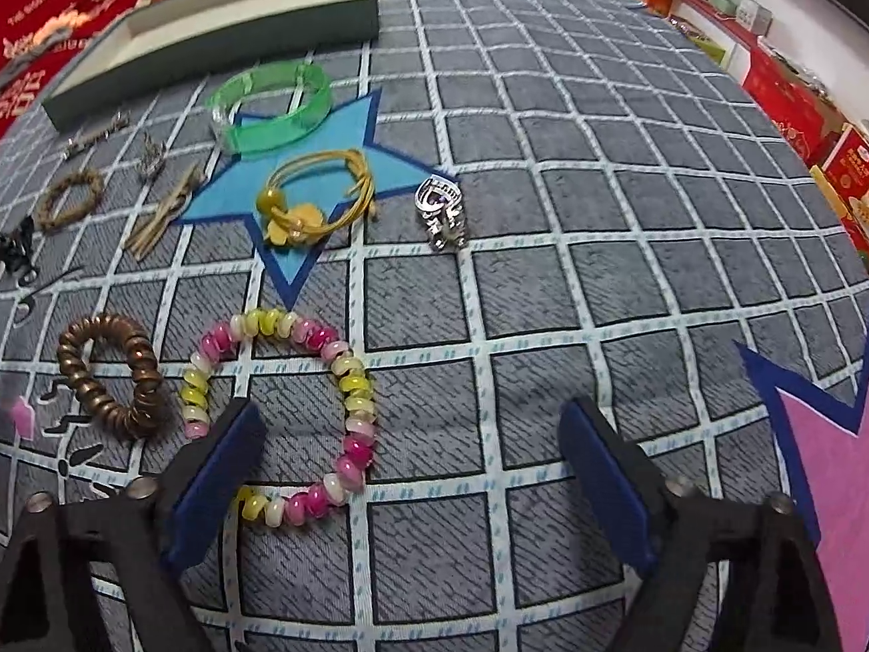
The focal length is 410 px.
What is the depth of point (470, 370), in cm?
12.5
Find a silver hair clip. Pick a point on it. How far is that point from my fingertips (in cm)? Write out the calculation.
Where the fingertips would meet: at (412, 405), depth: about 12.9 cm
Silver hair clip: at (440, 202), depth: about 15.9 cm
Forward = object depth - fingertip depth = 15.9 - 12.9 = 3.0 cm
Right of the fingertips: about 1.1 cm
Down from the fingertips: about -7.2 cm
Total distance = sqrt(forward^2 + right^2 + down^2) = sqrt(3.0^2 + 1.1^2 + (-7.2)^2) = 7.9 cm
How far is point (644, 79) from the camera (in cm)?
22.9
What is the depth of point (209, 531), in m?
0.072
